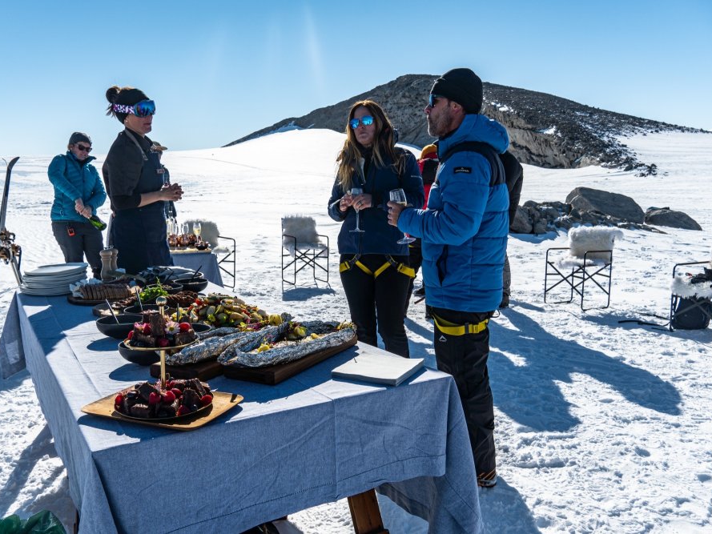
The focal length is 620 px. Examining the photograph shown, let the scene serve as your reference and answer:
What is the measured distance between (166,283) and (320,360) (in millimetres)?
1679

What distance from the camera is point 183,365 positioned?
6.86 feet

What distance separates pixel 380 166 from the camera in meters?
3.77

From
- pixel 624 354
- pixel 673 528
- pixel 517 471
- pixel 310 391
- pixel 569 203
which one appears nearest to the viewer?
pixel 310 391

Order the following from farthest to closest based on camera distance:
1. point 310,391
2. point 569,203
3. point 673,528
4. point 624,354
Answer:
point 569,203 → point 624,354 → point 673,528 → point 310,391

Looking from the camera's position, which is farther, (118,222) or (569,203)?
(569,203)

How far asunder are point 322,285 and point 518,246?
5.62m

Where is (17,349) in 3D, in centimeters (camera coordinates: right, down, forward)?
(-221, 54, 398)

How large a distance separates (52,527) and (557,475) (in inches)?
101

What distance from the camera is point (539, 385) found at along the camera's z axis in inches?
196

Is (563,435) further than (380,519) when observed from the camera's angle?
Yes

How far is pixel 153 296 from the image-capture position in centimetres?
307

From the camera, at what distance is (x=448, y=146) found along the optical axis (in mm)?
2893

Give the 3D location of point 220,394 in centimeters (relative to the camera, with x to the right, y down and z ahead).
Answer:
(-41, 39, 188)

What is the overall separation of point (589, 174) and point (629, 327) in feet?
94.6

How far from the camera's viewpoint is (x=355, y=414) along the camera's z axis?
6.42ft

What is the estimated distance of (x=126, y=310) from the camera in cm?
286

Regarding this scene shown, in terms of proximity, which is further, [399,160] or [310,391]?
[399,160]

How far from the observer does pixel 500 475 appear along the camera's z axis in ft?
11.2

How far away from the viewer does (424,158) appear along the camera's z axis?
6227mm

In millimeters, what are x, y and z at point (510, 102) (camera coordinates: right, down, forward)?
(15571, -16632, 62537)

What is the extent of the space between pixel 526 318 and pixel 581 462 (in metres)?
3.81

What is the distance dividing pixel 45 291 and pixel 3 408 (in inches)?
50.5
